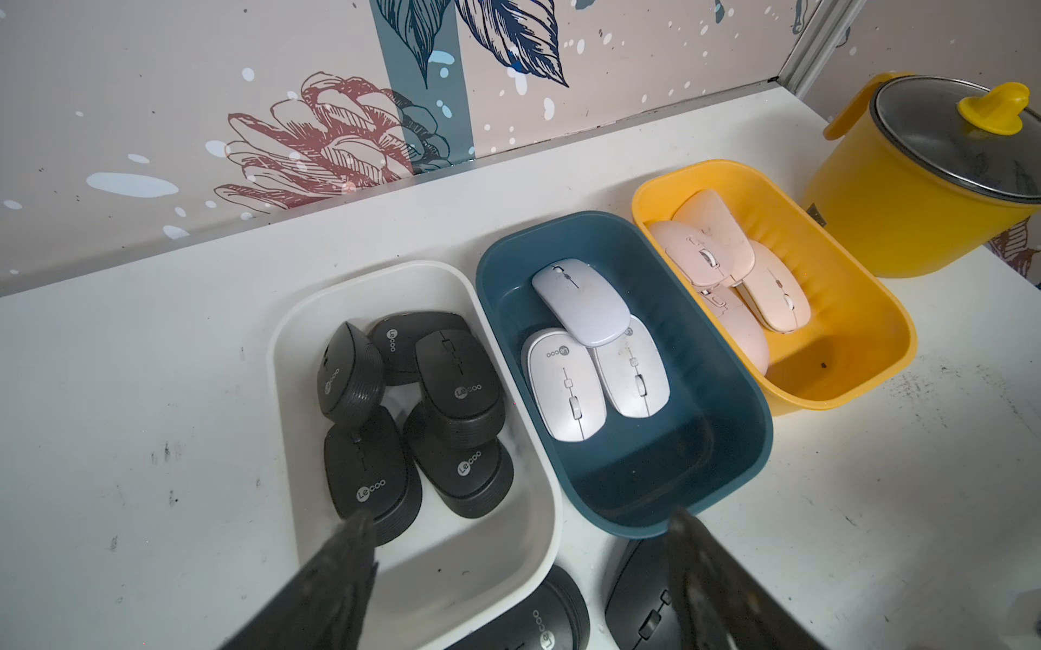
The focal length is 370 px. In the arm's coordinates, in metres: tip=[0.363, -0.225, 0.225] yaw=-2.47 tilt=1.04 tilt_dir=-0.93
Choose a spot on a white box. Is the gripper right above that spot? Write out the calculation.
White box: pixel (468, 557)
Going straight down, the gripper lands at: (506, 551)
Offset right in the picture ≈ -0.027 m
Offset up in the picture ≈ -0.002 m
Picture right, in the arm's axes = (cos(yaw), sin(yaw)) = (cos(-2.47), sin(-2.47)) = (-0.783, -0.622)
Picture up, in the arm's axes = (-sin(yaw), cos(yaw)) = (0.622, -0.783)
Move = offset right · picture right + offset up · picture up = -0.027 · (-0.783, -0.622) + (-0.002) · (0.622, -0.783) = (0.020, 0.018) m
Goal = tip + move = (0.363, -0.225) + (0.020, 0.018) = (0.383, -0.207) m
Distance to move = √(0.020² + 0.018²) = 0.027 m
Lined up (within 0.02 m)? 0.027 ≥ 0.02, so no
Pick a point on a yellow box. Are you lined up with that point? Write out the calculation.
Yellow box: pixel (856, 348)
Going straight down, the gripper lands at: (506, 551)
Offset right in the picture ≈ 0.327 m
Offset up in the picture ≈ 0.151 m
Picture right, in the arm's axes = (cos(yaw), sin(yaw)) = (cos(-2.47), sin(-2.47)) = (-0.783, -0.622)
Picture up, in the arm's axes = (-sin(yaw), cos(yaw)) = (0.622, -0.783)
Move = offset right · picture right + offset up · picture up = 0.327 · (-0.783, -0.622) + 0.151 · (0.622, -0.783) = (-0.162, -0.322) m
Goal = tip + move = (0.363, -0.225) + (-0.162, -0.322) = (0.201, -0.547) m
Distance to move = √((-0.162)² + (-0.322)²) = 0.360 m
Lined up (within 0.02 m)? 0.360 ≥ 0.02, so no
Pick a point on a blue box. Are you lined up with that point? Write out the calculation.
Blue box: pixel (732, 449)
Going straight down, the gripper lands at: (506, 551)
Offset right in the picture ≈ 0.175 m
Offset up in the picture ≈ 0.063 m
Picture right, in the arm's axes = (cos(yaw), sin(yaw)) = (cos(-2.47), sin(-2.47)) = (-0.783, -0.622)
Picture up, in the arm's axes = (-sin(yaw), cos(yaw)) = (0.622, -0.783)
Move = offset right · picture right + offset up · picture up = 0.175 · (-0.783, -0.622) + 0.063 · (0.622, -0.783) = (-0.098, -0.158) m
Goal = tip + move = (0.363, -0.225) + (-0.098, -0.158) = (0.265, -0.383) m
Distance to move = √((-0.098)² + (-0.158)²) = 0.186 m
Lined up (within 0.02 m)? 0.186 ≥ 0.02, so no
